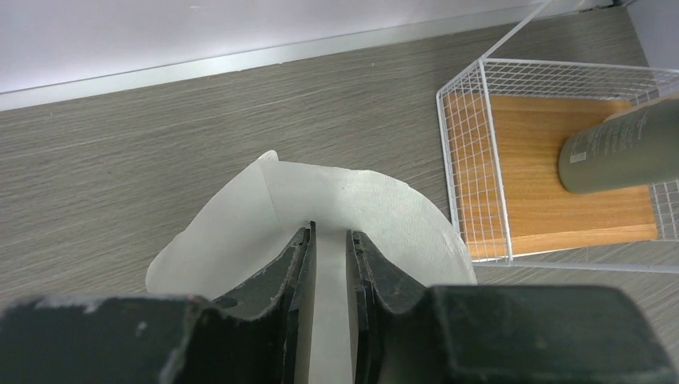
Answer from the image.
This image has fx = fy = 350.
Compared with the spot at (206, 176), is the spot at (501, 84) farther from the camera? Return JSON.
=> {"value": true}
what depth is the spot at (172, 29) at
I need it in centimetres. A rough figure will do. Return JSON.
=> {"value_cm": 30}
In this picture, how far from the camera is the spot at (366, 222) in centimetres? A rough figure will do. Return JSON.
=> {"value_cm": 13}
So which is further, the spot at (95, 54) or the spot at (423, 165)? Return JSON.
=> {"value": "spot at (423, 165)"}
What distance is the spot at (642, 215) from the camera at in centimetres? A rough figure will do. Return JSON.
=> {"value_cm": 45}
